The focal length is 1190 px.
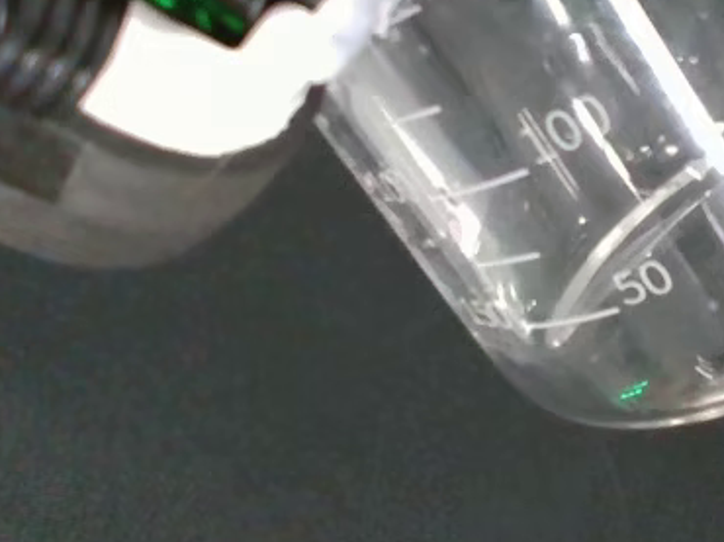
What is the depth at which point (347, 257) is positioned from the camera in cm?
27.2

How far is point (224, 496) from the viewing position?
26.8 cm

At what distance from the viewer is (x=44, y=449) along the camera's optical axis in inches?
10.08

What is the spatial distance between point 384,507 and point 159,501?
5.2cm

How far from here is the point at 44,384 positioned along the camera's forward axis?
0.26 meters

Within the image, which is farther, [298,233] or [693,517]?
[693,517]

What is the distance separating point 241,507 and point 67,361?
0.05m

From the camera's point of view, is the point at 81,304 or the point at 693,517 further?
the point at 693,517

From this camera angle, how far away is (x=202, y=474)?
266mm

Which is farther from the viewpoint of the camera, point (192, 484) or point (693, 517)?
point (693, 517)

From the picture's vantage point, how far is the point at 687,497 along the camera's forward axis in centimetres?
30.5

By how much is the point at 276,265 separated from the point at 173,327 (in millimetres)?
26

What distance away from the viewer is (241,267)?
26.5cm

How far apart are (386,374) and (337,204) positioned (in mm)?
41

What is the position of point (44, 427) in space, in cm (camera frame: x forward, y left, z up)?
(25.6, 6.6, -3.3)

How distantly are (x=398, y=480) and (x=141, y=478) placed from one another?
0.06 meters

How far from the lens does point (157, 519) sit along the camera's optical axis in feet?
0.87

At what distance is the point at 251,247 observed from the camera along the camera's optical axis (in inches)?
10.44

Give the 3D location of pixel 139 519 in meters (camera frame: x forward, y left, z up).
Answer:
(0.263, 0.048, -0.054)

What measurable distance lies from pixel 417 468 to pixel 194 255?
0.07 meters

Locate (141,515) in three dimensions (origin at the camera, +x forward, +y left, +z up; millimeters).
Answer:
(263, 47, -53)
